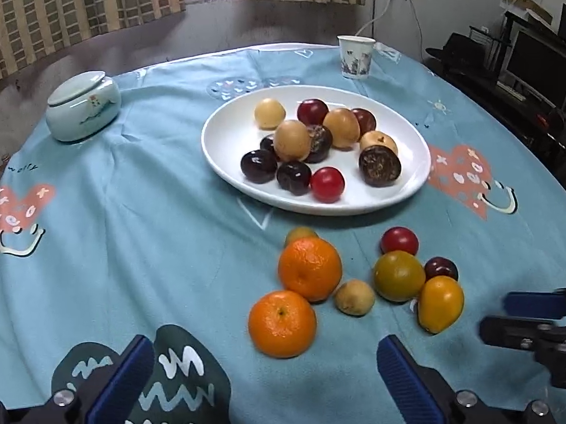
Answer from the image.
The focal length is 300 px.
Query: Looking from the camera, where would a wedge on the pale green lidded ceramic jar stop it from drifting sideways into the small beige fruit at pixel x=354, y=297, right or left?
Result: right
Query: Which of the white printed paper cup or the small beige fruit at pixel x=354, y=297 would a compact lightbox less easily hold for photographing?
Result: the white printed paper cup
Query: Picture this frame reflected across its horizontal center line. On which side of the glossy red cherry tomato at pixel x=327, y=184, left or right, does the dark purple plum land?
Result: right
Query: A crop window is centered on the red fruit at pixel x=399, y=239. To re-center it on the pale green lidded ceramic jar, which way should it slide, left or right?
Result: left
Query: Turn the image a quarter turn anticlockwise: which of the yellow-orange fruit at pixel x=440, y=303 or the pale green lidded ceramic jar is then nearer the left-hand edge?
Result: the pale green lidded ceramic jar
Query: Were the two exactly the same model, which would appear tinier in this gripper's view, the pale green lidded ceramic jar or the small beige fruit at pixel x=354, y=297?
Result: the pale green lidded ceramic jar
